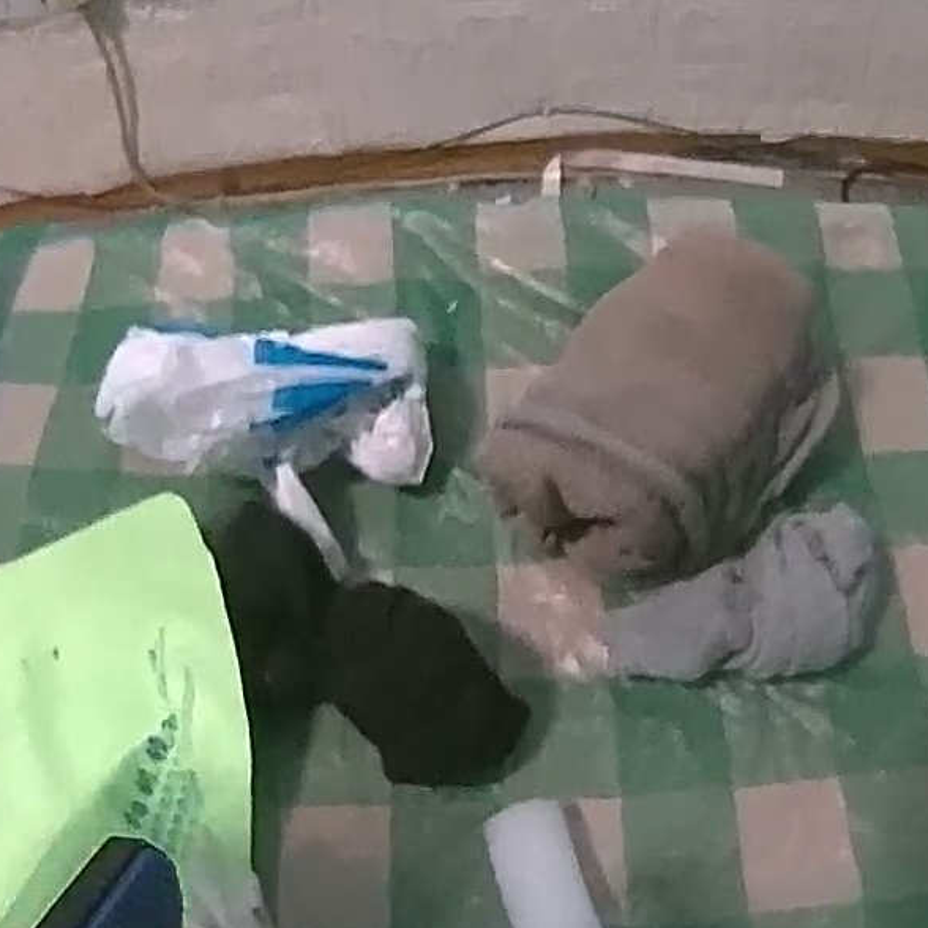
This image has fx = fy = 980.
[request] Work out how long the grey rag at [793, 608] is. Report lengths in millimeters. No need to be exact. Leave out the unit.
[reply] 67
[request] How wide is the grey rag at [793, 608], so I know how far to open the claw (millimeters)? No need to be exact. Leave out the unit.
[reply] 34
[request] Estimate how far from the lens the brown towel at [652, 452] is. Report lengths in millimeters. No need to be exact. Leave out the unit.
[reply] 234
